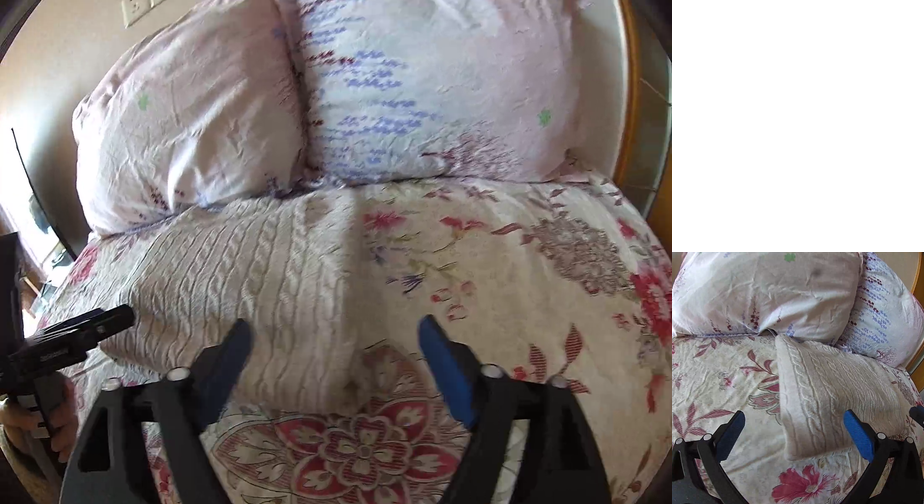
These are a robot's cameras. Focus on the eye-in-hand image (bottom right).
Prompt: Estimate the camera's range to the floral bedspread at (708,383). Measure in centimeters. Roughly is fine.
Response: Roughly 15 centimeters from the viewpoint.

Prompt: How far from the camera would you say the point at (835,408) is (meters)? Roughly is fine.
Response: Around 0.12 meters.

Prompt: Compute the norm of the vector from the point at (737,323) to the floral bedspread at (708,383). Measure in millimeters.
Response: approx 143 millimeters

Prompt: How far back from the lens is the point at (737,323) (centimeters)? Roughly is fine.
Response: 21 centimeters, roughly.

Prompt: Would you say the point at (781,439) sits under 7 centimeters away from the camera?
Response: No.

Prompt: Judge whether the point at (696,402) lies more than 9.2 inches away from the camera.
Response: No.

